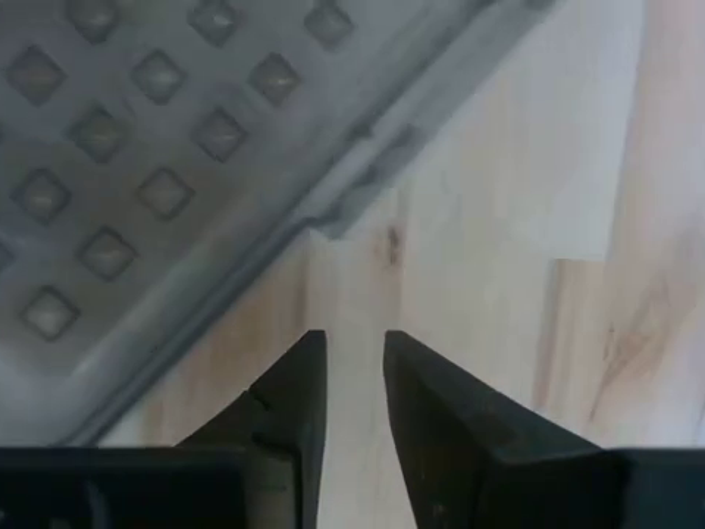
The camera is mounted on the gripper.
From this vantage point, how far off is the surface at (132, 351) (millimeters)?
The surface at (132, 351) sits about 114 mm away.
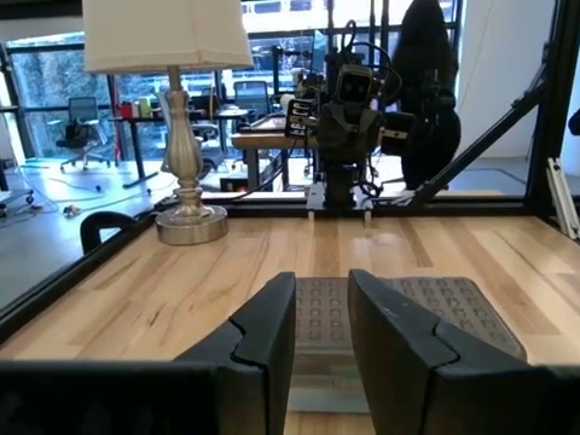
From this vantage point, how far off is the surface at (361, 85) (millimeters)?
The surface at (361, 85) sits about 575 mm away.
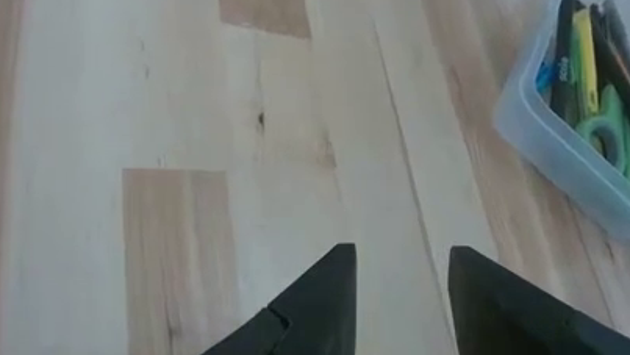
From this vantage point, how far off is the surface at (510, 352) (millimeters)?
The surface at (510, 352) sits about 72 mm away.
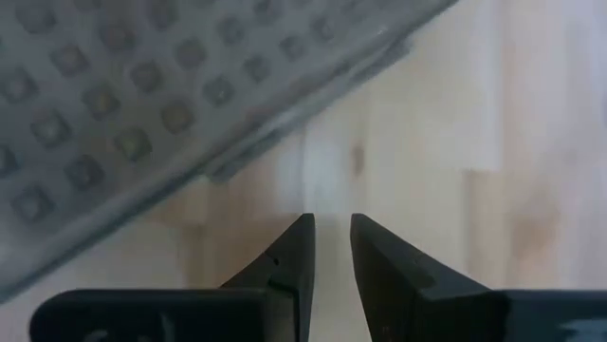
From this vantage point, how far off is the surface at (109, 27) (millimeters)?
The surface at (109, 27) sits about 104 mm away.
